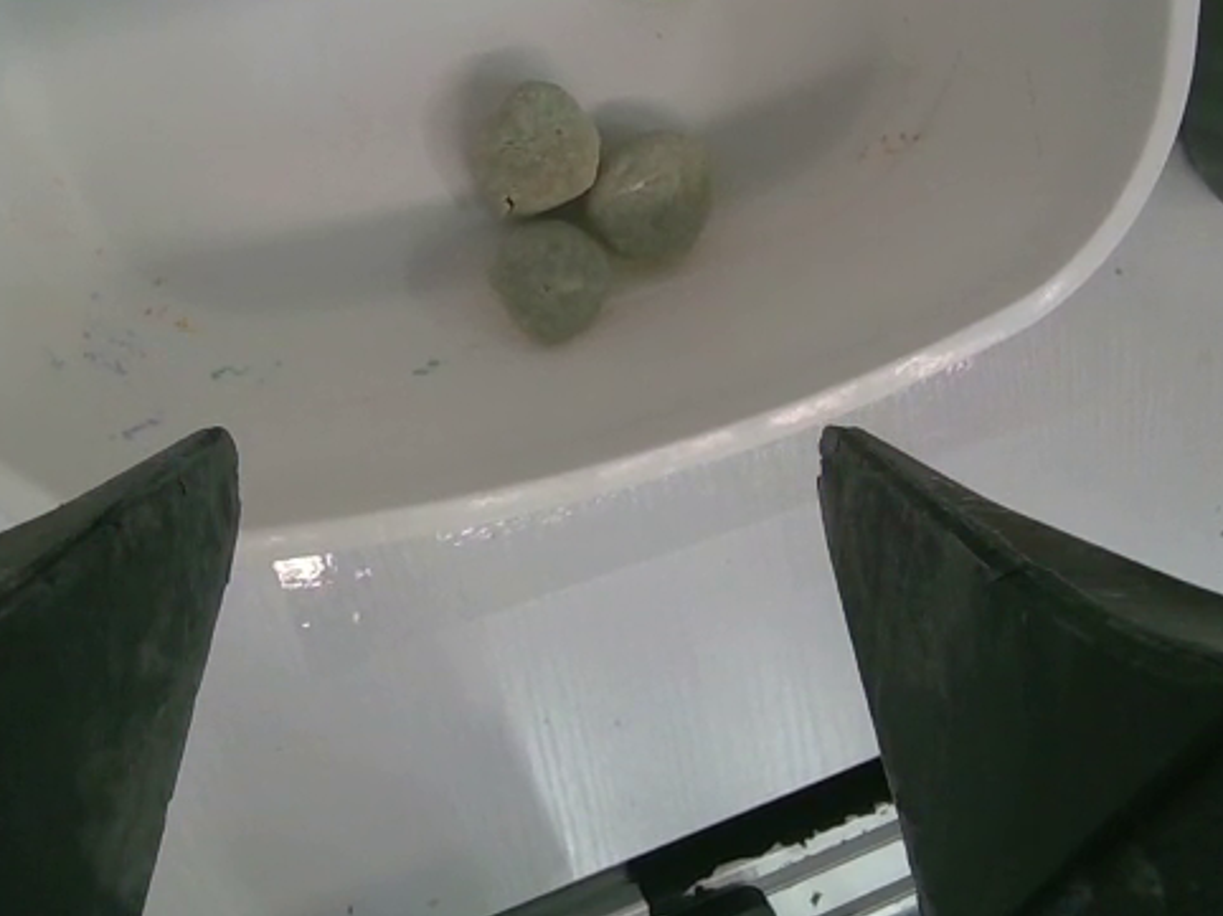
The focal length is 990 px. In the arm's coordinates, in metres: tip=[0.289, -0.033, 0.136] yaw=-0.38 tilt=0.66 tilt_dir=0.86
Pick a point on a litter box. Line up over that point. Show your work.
Litter box: at (135, 16)
Spot straight below the gripper: (421, 291)
Error right in the image ≈ -0.065 m
Error up in the image ≈ 0.070 m
Image right, in the arm's axes = (cos(yaw), sin(yaw)) = (cos(-0.38), sin(-0.38)) = (0.929, -0.371)
Image up, in the arm's axes = (-sin(yaw), cos(yaw)) = (0.371, 0.929)
Move = error right × image right + error up × image up = -0.065 × (0.929, -0.371) + 0.070 × (0.371, 0.929) = (-0.034, 0.089) m
Goal = tip + move = (0.289, -0.033) + (-0.034, 0.089) = (0.255, 0.056) m
Length of the move = √((-0.034)² + 0.089²) = 0.095 m
Lined up already (within 0.02 m)? 0.095 ≥ 0.02, so no
